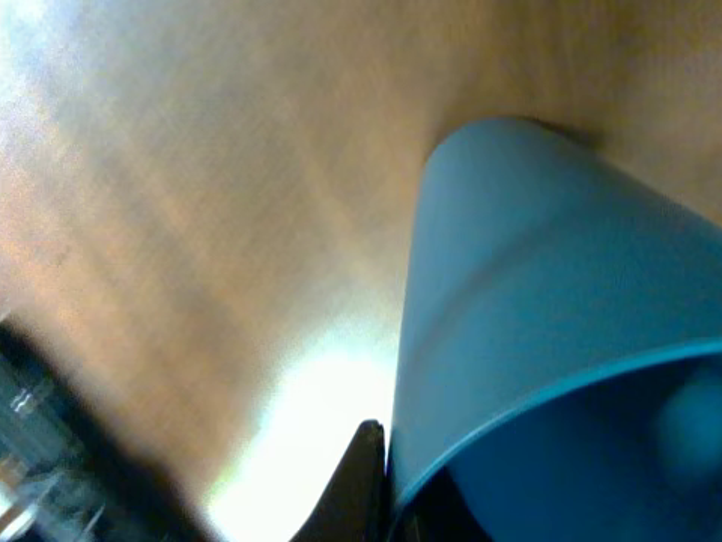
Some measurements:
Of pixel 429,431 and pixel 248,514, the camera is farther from pixel 248,514.
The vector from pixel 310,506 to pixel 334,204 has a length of 22.1 centimetres.
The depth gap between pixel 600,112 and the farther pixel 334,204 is 4.2 centimetres.
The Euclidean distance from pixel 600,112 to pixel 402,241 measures 10.2 centimetres.
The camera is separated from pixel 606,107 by 19.0 centimetres.
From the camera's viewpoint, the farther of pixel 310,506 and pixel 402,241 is pixel 310,506.
